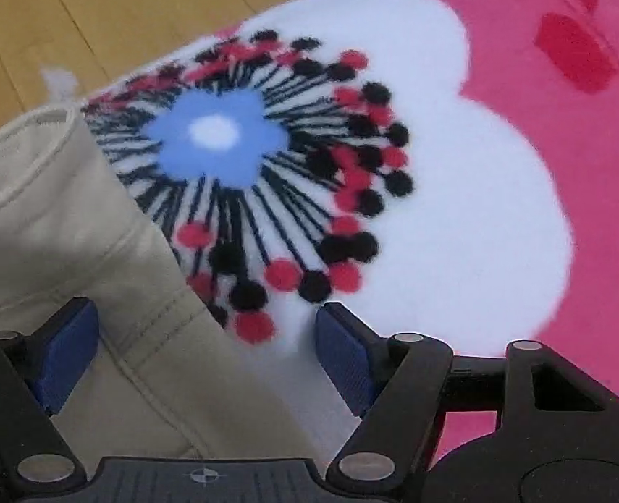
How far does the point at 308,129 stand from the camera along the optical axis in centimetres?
17.7

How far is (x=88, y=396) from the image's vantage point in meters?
0.130

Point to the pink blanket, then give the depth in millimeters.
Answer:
[567,158], 209 millimeters

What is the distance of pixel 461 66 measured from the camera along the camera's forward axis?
0.205m

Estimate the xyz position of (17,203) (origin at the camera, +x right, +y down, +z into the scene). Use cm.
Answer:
(-6.5, -1.0, 10.8)

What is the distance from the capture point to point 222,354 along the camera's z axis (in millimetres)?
138

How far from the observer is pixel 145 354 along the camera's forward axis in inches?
5.36

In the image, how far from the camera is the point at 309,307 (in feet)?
0.525

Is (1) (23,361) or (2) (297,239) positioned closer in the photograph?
(1) (23,361)

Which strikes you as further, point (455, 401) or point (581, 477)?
point (455, 401)

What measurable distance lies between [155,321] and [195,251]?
0.027m

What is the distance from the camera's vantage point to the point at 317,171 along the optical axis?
17.3cm

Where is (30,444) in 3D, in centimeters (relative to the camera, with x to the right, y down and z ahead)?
(-3.6, 2.7, 6.3)

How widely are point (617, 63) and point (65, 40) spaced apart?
0.711m

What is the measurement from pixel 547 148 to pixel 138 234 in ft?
0.541

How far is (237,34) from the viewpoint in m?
0.201

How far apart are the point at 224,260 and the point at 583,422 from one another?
110 mm
